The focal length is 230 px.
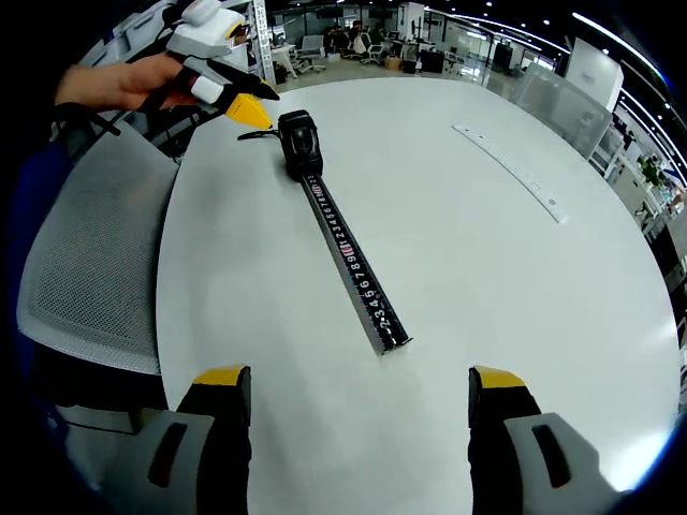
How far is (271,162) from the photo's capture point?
32.2 cm

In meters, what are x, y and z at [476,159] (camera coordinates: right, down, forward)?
(0.213, -0.177, 0.319)

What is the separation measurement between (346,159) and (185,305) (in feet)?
0.947

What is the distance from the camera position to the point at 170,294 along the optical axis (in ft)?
0.685

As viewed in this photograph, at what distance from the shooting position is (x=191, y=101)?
0.159 metres

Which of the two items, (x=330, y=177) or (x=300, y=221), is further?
(x=330, y=177)

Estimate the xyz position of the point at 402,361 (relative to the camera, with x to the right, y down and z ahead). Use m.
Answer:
(0.042, 0.081, 0.174)

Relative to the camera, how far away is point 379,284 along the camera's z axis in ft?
0.635

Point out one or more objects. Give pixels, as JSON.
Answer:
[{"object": "grey mesh chair", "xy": [98, 269]}]

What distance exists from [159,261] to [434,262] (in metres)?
0.350

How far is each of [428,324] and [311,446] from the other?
0.146 meters

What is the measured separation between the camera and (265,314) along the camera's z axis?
0.197m

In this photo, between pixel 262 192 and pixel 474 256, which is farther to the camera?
pixel 262 192

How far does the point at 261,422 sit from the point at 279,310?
4.14 inches

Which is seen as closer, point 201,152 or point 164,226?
point 164,226

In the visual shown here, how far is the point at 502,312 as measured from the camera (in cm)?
18.8

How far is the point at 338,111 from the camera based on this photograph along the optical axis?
16.46 inches

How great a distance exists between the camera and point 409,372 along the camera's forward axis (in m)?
0.168
